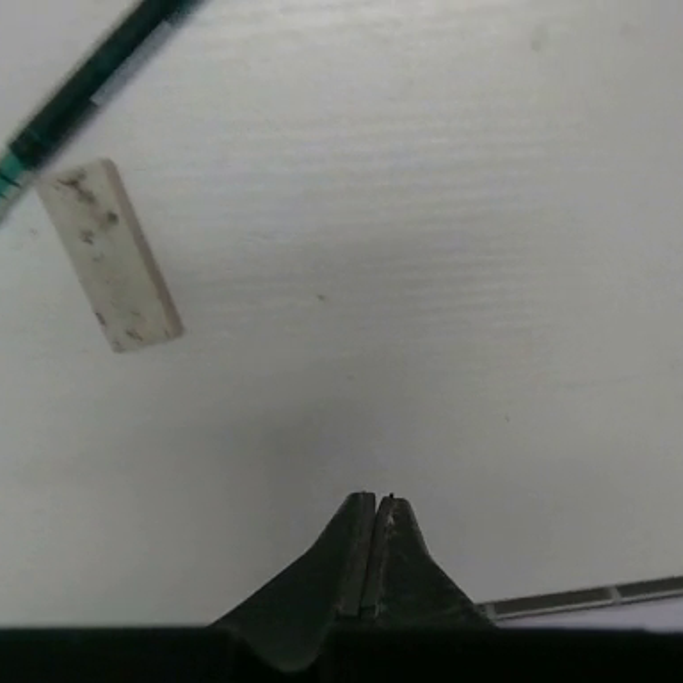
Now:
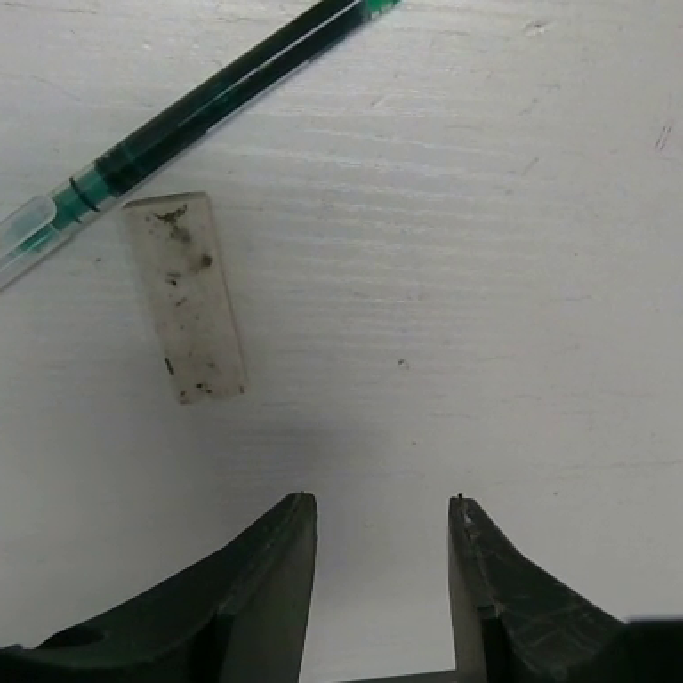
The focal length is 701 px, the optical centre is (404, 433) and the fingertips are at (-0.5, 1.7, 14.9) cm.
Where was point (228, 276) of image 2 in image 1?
[144, 232]
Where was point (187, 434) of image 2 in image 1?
[131, 380]
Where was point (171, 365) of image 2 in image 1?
[102, 317]
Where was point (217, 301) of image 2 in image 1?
[129, 254]
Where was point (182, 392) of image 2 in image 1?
[115, 341]
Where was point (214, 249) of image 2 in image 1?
[118, 207]
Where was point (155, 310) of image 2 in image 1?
[78, 268]
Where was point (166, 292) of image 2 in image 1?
[84, 251]
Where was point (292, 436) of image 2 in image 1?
[232, 377]
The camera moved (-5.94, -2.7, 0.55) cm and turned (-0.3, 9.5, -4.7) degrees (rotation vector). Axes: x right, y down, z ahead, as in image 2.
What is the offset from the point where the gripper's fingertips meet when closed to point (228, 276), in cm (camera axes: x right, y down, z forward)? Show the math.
In image 1: (144, 232)
Lens distortion: small
With the camera's turn undone = (144, 232) rotated by (0.3, -9.5, 4.7) degrees = (21, 185)
Disparity in x = 21 - 228 = -207 px
Pixels from centre = 21 - 404 = -383 px
Depth = (focal length * move right - pixels from centre * move ahead) / disparity = (701 * (-5.94) - (-383) * 0.55) / (-207) = (-4163.94 - (-210.65)) / (-207) = -3953.29 / (-207) = 19.1 cm
Right of the camera = (x - centre x) * depth / focal length = (228 - 404) * 19.1 / 701 = -4.8 cm
Down from the camera = (y - centre y) * depth / focal length = (276 - 433) * 19.1 / 701 = -4.3 cm
Offset = (right, down, depth) - fingertips = (-4.8, -4.3, 19.1) - (-0.5, 1.7, 14.9) = (-4.3, -6.0, 4.2) cm
Between the fingers? no
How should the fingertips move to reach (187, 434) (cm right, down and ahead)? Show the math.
In image 1: (131, 380)
Lens distortion: small
With the camera's turn undone = (131, 380) rotated by (0.3, -9.5, 4.7) degrees = (-7, 343)
Disparity in x = -7 - 187 = -194 px
Pixels from centre = -7 - 404 = -411 px
Depth = (focal length * move right - pixels from centre * move ahead) / disparity = (701 * (-5.94) - (-411) * 0.55) / (-194) = (-4163.94 - (-226.05)) / (-194) = -3937.89 / (-194) = 20.3 cm
Right of the camera = (x - centre x) * depth / focal length = (187 - 404) * 20.3 / 701 = -6.3 cm
Down from the camera = (y - centre y) * depth / focal length = (434 - 433) * 20.3 / 701 = 0.0 cm
Offset = (right, down, depth) - fingertips = (-6.3, 0.0, 20.3) - (-0.5, 1.7, 14.9) = (-5.8, -1.7, 5.4) cm
Between the fingers? no
